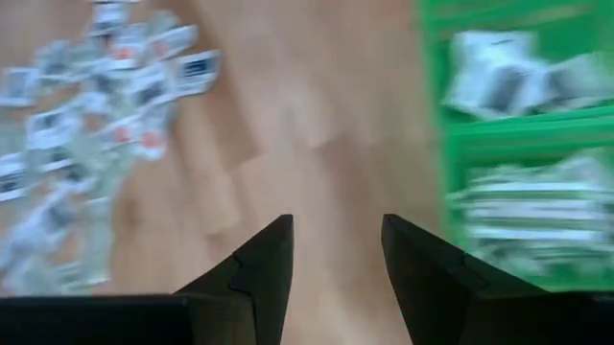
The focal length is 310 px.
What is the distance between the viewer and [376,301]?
0.244 m

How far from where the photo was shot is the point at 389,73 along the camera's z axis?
0.927 ft

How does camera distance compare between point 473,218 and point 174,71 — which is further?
point 174,71

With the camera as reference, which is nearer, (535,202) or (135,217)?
(535,202)

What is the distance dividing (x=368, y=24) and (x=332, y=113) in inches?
3.80

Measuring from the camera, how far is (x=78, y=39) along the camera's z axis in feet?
1.274

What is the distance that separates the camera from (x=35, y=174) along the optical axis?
1.157 ft

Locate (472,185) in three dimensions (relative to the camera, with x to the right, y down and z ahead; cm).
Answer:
(12.2, 0.9, 23.2)

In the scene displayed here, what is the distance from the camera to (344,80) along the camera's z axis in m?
0.291

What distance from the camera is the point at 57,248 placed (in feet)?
1.063

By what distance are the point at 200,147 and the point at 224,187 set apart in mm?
51

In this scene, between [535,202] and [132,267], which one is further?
[132,267]

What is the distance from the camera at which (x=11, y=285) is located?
1.065 ft

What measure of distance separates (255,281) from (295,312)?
216mm

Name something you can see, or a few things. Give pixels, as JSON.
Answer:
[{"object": "green bins", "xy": [518, 114]}]

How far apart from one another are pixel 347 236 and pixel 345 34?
0.635 feet

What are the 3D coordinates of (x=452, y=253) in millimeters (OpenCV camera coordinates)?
(34, 19, 74)

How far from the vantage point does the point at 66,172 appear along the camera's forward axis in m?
0.343
